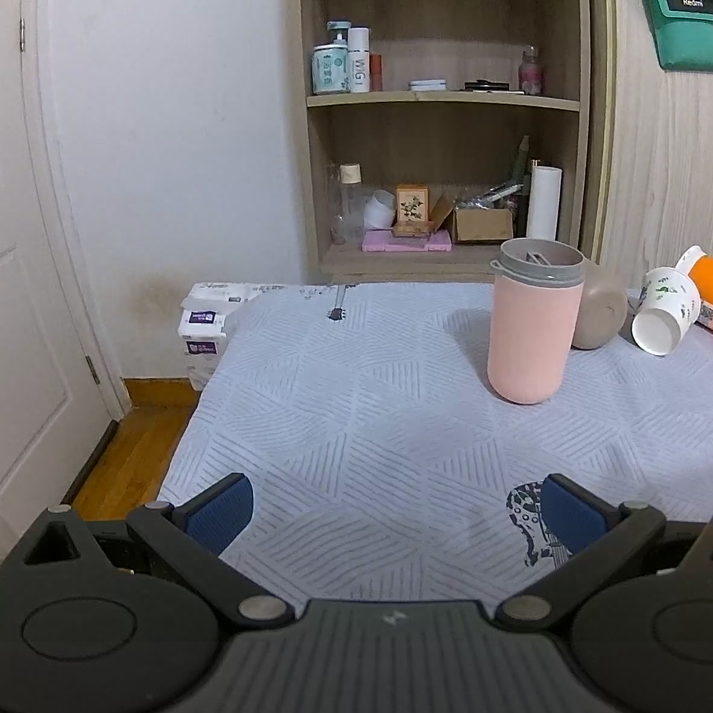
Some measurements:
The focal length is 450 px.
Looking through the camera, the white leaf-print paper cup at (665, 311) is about 35.8 cm away.
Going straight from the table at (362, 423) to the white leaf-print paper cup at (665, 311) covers 29.2 cm.
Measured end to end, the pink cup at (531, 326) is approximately 12.5 cm.
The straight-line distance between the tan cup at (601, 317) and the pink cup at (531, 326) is 12.5 cm.
